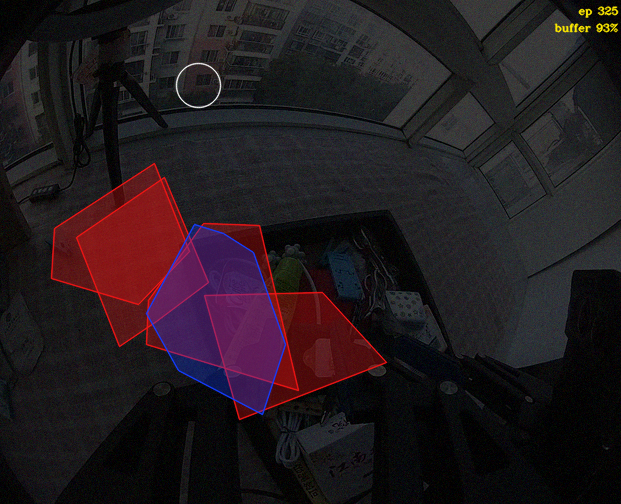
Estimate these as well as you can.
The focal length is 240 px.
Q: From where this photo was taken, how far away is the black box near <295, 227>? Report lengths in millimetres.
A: Approximately 283 mm.
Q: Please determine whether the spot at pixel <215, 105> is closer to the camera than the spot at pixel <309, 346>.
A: No.
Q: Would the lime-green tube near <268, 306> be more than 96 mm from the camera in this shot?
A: Yes.
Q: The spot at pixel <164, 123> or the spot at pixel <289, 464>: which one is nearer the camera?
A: The spot at pixel <289, 464>.
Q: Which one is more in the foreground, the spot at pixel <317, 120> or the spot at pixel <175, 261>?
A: The spot at pixel <175, 261>.
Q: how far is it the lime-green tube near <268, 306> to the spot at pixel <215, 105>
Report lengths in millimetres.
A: Approximately 378 mm.
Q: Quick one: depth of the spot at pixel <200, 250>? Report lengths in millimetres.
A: Approximately 231 mm.
